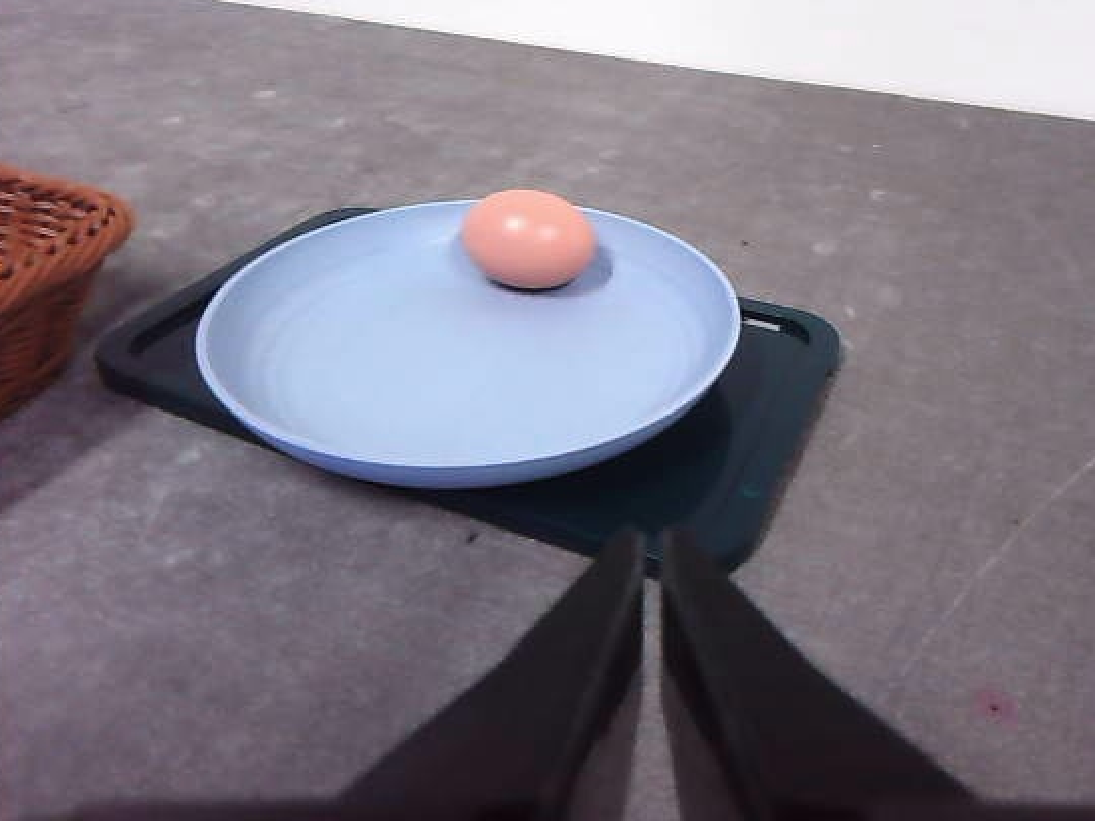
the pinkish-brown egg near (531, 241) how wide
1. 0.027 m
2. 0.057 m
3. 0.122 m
2.
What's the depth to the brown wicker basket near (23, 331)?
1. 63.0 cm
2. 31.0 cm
2.
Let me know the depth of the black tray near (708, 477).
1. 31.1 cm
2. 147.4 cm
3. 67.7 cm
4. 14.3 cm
1.
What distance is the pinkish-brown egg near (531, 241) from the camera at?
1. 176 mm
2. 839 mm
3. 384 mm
3.
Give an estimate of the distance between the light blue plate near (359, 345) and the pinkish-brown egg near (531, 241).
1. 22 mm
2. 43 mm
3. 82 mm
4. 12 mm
3.
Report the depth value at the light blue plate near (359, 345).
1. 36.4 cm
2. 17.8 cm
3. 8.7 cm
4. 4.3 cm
1.
